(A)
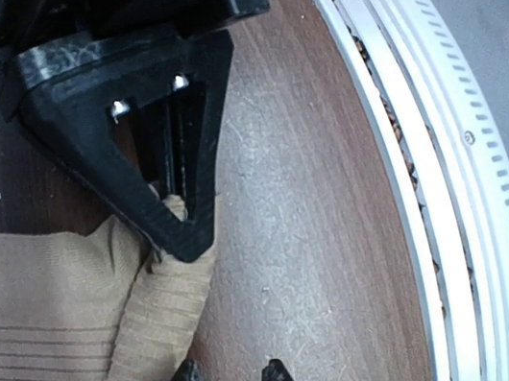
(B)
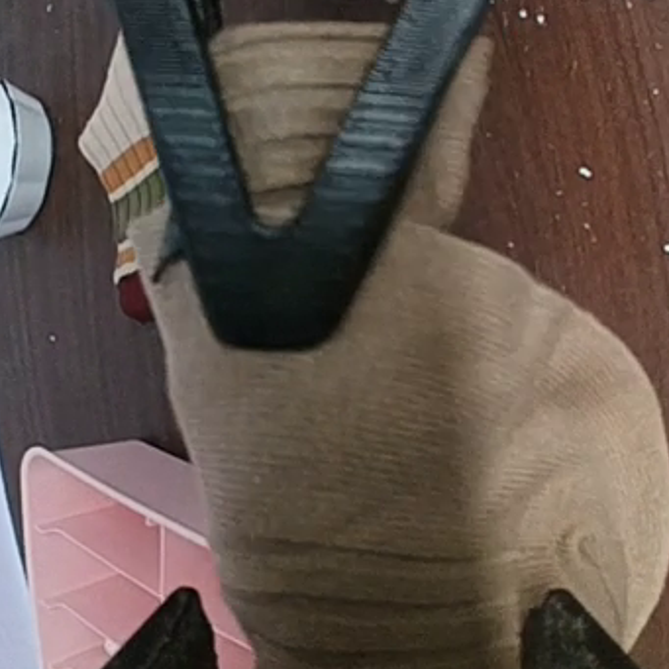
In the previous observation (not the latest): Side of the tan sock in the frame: left.
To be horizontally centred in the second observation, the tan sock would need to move left.
